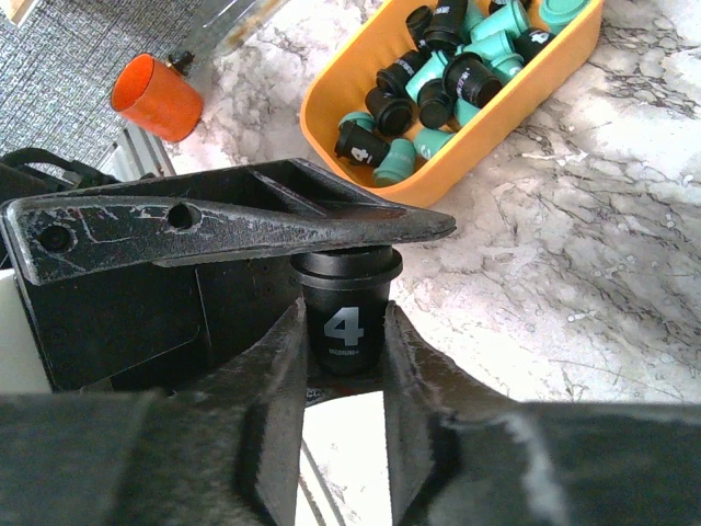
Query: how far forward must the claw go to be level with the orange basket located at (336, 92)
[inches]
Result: Roughly 12.0 in ahead of the tips.
